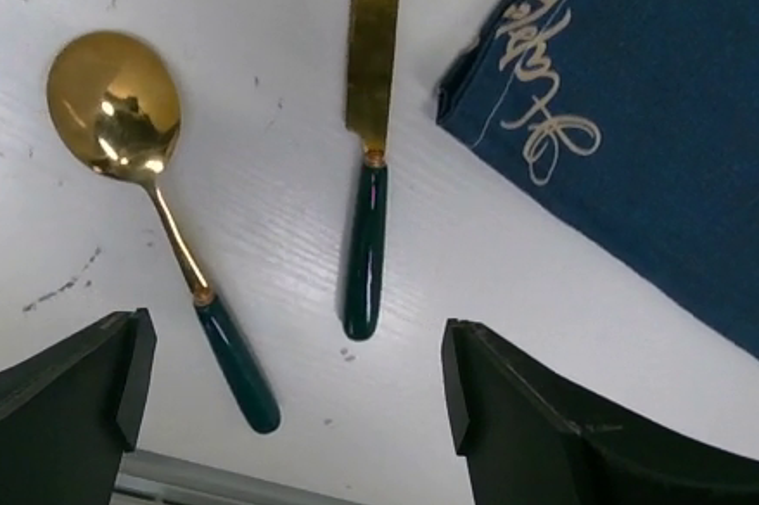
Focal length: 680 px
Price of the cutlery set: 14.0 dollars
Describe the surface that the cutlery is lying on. A white, scuffed surface with faint grain
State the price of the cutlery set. The cutlery set costs 14.0 dollars.
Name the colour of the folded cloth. Dark blue
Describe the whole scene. A gold spoon and a gold knife, both with dark green handles, lie on a white surface with a few dark scuffs. A dark blue cloth with pale cursive lettering is at the upper right. Two black gripper fingers reach in from the lower corners.
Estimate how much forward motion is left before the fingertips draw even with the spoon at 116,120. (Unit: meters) 0.093 meters more.
